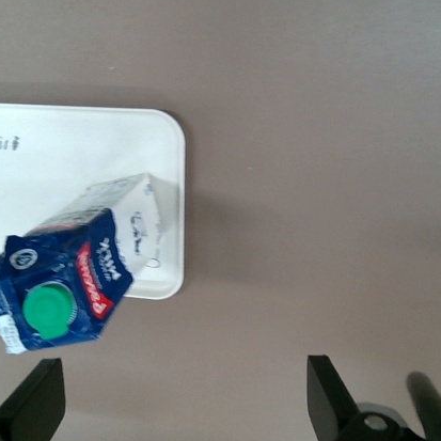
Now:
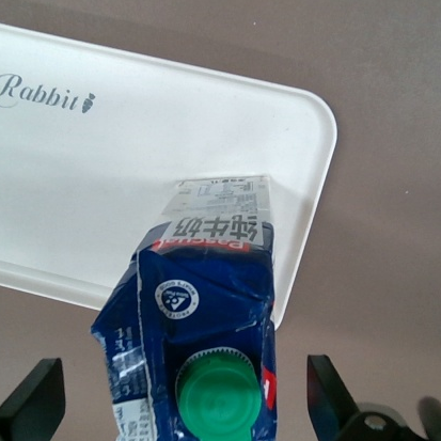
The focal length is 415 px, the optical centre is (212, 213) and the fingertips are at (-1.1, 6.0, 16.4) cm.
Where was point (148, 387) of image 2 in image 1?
[7, 306]
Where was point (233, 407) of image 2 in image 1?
[53, 312]
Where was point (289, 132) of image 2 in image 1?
[155, 140]
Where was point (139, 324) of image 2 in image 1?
out of view
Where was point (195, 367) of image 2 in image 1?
[32, 293]
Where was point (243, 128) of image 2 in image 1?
[122, 143]
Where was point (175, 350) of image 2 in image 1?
[22, 285]
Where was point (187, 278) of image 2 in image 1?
[32, 247]
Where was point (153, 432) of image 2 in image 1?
[16, 331]
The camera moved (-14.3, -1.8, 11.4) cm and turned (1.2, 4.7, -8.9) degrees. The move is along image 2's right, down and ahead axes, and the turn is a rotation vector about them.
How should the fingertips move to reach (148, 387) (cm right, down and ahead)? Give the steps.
In image 1: (7, 306)
Lens distortion: small
With the camera's turn undone = (7, 306) rotated by (-1.2, -4.7, 8.9) degrees = (-52, 282)
Parallax in x = -52 - 148 = -200 px
Pixels from centre = -52 - 212 = -264 px
Depth = (focal length * move right - pixels from centre * move ahead) / parallax = (415 * (-14.3) - (-264) * 11.4) / (-200) = (-5934.5 - (-3009.6)) / (-200) = -2924.9 / (-200) = 14.6 cm
Right of the camera = (x - centre x) * depth / focal length = (148 - 212) * 14.6 / 415 = -2.3 cm
Down from the camera = (y - centre y) * depth / focal length = (387 - 213) * 14.6 / 415 = 6.1 cm
From the fingertips = (right, down, depth) - fingertips = (-2.3, 6.1, 14.6) - (-1.1, 6.0, 16.4) = (-1.2, 0.1, -1.8) cm
Between the fingers? yes
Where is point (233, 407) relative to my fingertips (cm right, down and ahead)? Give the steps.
In image 1: (53, 312)
Lens distortion: small
With the camera's turn undone = (53, 312) rotated by (-1.2, -4.7, 8.9) degrees = (-3, 295)
Parallax in x = -3 - 233 = -236 px
Pixels from centre = -3 - 212 = -215 px
Depth = (focal length * move right - pixels from centre * move ahead) / parallax = (415 * (-14.3) - (-215) * 11.4) / (-236) = (-5934.5 - (-2451)) / (-236) = -3483.5 / (-236) = 14.8 cm
Right of the camera = (x - centre x) * depth / focal length = (233 - 212) * 14.8 / 415 = 0.7 cm
Down from the camera = (y - centre y) * depth / focal length = (407 - 213) * 14.8 / 415 = 6.9 cm
From the fingertips = (right, down, depth) - fingertips = (0.7, 6.9, 14.8) - (-1.1, 6.0, 16.4) = (1.8, 0.9, -1.6) cm
Between the fingers? yes
